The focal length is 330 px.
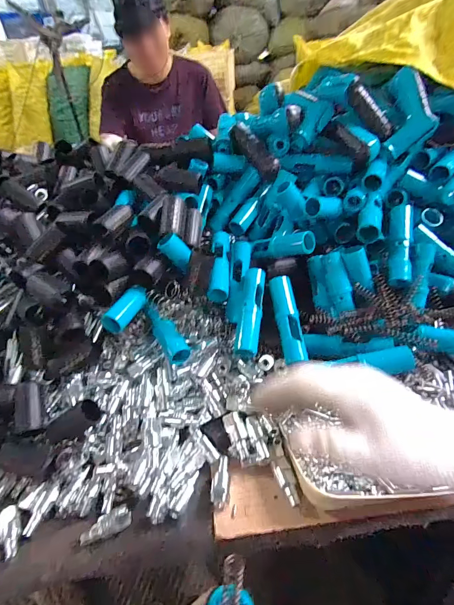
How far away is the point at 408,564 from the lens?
1.582 ft

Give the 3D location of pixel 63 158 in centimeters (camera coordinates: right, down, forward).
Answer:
(-31.5, -27.7, 63.4)

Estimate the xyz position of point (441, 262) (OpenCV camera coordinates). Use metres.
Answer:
(0.312, -0.059, 0.481)

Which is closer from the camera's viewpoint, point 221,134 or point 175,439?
point 175,439

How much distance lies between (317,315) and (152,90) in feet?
4.748

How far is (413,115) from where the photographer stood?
0.521 m

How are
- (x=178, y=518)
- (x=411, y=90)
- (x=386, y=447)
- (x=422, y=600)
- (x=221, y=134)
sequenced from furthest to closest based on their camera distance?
(x=221, y=134) > (x=411, y=90) > (x=422, y=600) > (x=178, y=518) > (x=386, y=447)

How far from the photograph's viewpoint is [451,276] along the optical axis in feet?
1.550

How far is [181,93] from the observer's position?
1.458m

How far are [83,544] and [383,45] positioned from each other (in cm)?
86.2

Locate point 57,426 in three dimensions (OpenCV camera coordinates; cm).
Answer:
(-21.3, 15.6, 41.4)

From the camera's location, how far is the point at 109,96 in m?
1.433

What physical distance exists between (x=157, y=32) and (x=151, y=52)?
69 mm

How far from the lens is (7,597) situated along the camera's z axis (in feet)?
1.165

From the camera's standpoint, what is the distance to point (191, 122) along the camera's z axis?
4.780ft

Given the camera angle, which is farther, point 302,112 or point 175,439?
point 302,112

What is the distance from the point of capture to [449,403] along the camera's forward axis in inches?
14.71

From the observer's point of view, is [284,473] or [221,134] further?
[221,134]

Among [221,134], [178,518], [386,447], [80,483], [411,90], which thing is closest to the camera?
[386,447]

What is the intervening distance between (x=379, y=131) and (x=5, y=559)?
0.769 metres

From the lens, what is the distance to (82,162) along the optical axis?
64.9cm

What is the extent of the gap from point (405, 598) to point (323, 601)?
411mm

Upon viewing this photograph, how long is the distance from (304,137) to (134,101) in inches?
47.62
